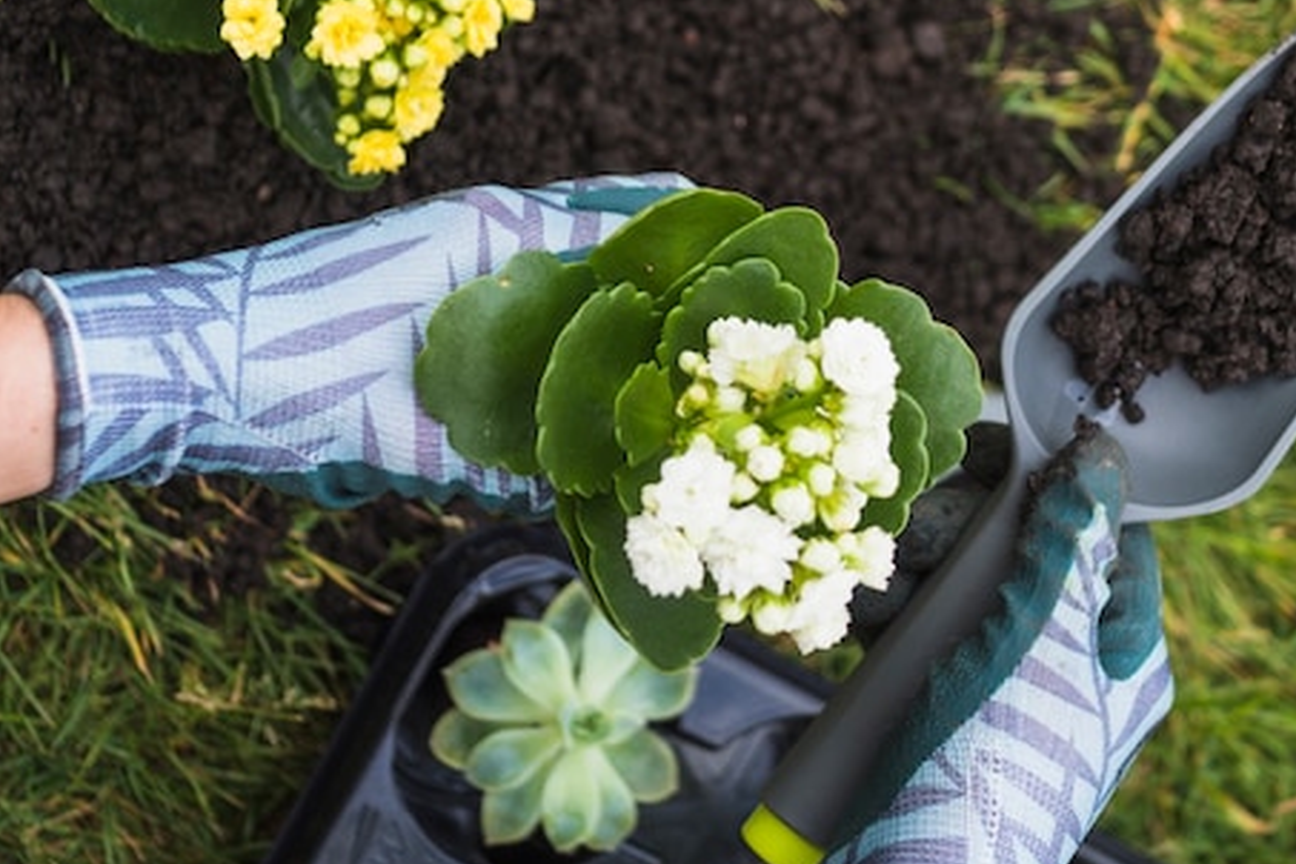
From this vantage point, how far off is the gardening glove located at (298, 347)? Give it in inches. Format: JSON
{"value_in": 31.2}

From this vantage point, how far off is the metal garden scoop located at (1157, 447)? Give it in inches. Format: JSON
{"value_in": 34.9}

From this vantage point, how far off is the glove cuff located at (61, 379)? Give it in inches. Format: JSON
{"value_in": 29.9}

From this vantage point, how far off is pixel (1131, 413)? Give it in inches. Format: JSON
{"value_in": 34.7}

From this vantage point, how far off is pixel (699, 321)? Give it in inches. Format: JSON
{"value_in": 29.2}

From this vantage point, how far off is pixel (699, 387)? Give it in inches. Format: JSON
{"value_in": 28.6}

